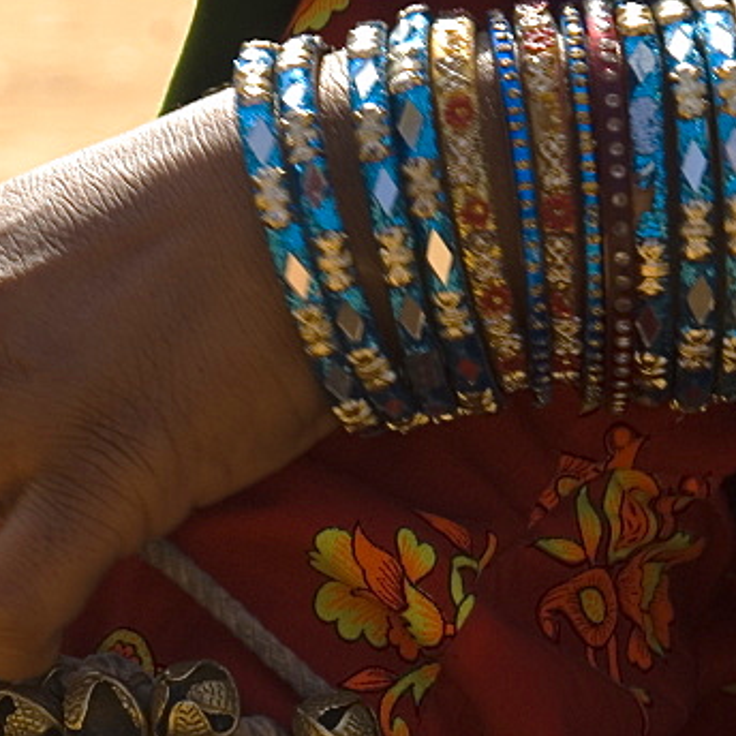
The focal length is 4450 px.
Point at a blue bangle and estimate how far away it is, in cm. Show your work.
Location: (692, 208)
Edge pixels: (683, 3), (700, 409)
Size in pixels = √((700 - 683)² + (409 - 3)²) = 406 px
Actual size ≈ 6.7 cm
Distance from the camera = focal length · actual size / size in pixels = 4450 · 6.7 / 406 = 73.4 cm
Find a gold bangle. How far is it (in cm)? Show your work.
Location: (476, 193)
Edge pixels: (441, 18), (510, 394)
Size in pixels = √((510 - 441)² + (394 - 18)²) = 382 px
Actual size ≈ 6.3 cm
Distance from the camera = focal length · actual size / size in pixels = 4450 · 6.3 / 382 = 73.4 cm
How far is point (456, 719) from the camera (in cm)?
78.2
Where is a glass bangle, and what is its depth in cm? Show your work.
Location: (651, 200)
Edge pixels: (638, 3), (660, 401)
Size in pixels = √((660 - 638)² + (401 - 3)²) = 399 px
Actual size ≈ 6.6 cm
Distance from the camera = focal length · actual size / size in pixels = 4450 · 6.6 / 399 = 73.6 cm
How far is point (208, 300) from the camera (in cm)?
74.0
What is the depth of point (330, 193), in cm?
73.4
